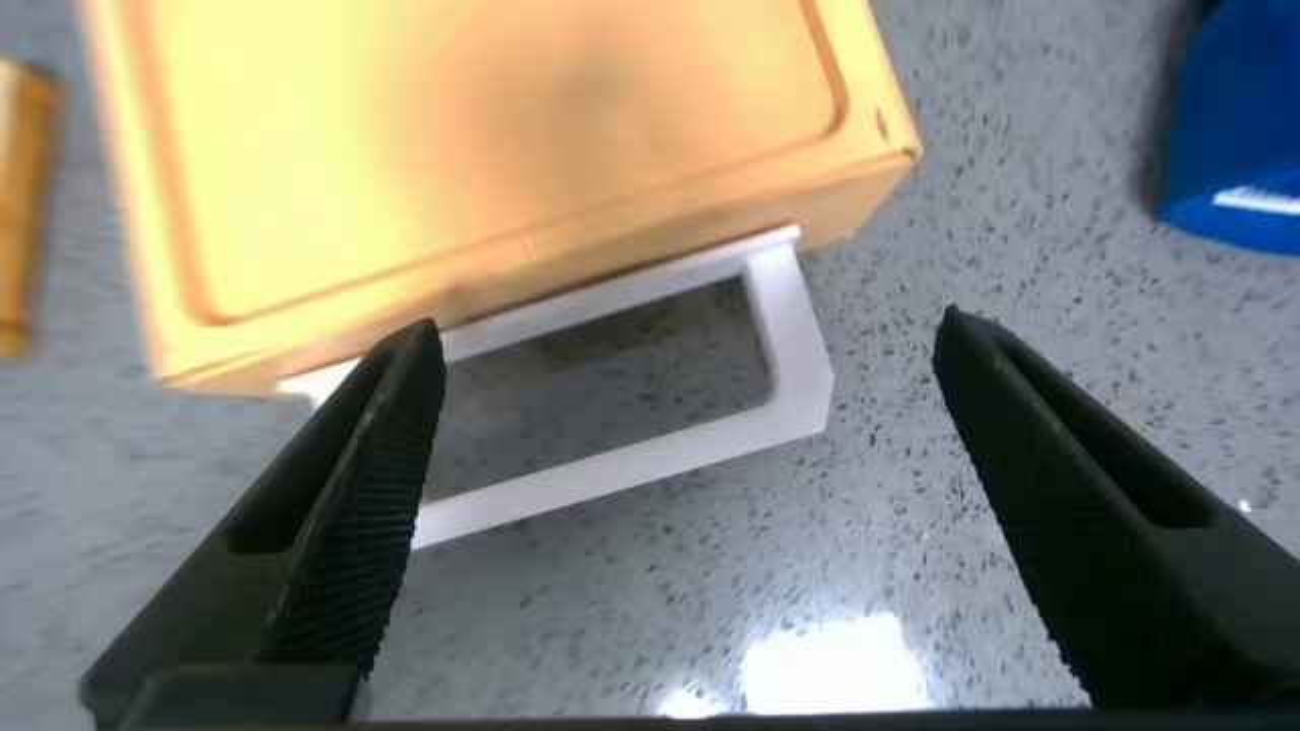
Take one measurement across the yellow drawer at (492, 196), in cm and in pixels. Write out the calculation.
Physical size ≈ 20.4 cm
Opposite edges: (118, 196), (884, 196)
Size in pixels = 884 − 118 = 766 px
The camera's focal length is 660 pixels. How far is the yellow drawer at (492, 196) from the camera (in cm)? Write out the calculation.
Depth = focal length × physical size ÷ size in pixels = 660 × 20.4 ÷ 766 = 17.6 cm
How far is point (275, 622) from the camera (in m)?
0.06
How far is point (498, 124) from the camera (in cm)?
16.5
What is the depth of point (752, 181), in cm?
15.6
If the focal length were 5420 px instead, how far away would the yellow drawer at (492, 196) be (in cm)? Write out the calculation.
Depth = focal length × physical size ÷ size in pixels = 5420 × 20.4 ÷ 766 = 144.3 cm
